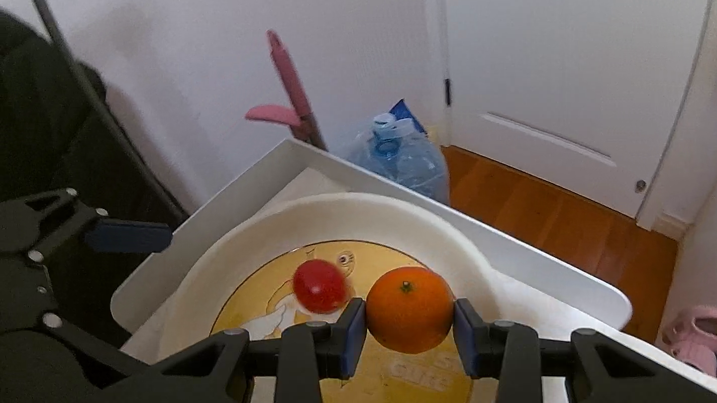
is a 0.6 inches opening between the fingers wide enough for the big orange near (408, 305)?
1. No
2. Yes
1
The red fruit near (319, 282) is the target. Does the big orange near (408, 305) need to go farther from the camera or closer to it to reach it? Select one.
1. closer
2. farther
2
